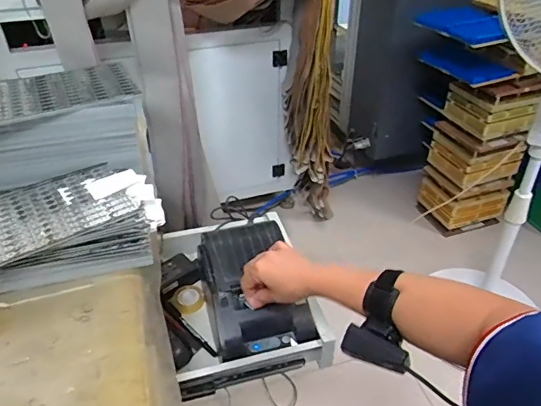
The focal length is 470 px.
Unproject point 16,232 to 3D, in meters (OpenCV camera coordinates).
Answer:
(-0.271, 0.032, 0.504)

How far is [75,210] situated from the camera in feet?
1.745

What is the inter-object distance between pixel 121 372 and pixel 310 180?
1.141m

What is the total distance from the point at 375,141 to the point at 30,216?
1463mm

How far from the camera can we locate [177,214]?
1.280 metres

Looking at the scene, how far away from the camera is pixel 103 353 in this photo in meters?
0.452

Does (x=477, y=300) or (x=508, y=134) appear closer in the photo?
(x=477, y=300)

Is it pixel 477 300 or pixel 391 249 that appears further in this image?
pixel 391 249

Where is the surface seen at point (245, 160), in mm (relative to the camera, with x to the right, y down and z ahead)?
(-91, -156, 1734)

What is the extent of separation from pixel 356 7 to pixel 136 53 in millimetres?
931

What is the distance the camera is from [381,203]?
6.032ft

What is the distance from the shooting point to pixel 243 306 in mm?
663

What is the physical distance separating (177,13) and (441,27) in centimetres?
69.9

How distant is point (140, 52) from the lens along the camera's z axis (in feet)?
3.517

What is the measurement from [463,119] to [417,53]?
24.7cm

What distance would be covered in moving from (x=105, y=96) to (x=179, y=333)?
35.8 cm

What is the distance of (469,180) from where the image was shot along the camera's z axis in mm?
1551

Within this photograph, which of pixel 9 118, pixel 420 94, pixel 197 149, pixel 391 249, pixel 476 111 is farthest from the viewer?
pixel 391 249

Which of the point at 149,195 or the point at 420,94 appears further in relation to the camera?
the point at 420,94

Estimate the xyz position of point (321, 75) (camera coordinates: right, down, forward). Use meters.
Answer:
(0.141, -0.352, 1.291)

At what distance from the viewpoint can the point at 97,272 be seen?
53.0cm

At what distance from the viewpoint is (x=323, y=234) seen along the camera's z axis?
1708 millimetres

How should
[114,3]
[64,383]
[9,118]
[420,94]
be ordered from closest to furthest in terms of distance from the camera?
[64,383] → [9,118] → [114,3] → [420,94]
